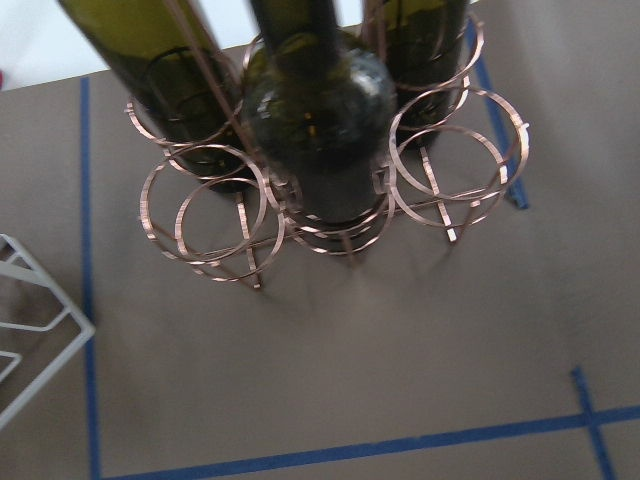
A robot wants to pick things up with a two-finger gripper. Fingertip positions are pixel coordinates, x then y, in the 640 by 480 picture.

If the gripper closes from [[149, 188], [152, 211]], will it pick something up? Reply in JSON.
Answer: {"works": false, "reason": "too_narrow"}

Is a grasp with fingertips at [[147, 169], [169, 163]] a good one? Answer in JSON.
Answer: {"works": false, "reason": "misses"}

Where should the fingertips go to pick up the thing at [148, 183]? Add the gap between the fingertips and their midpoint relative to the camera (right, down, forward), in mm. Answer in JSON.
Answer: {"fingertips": [[137, 200], [164, 200]], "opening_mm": 27, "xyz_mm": [-161, -40, 441]}

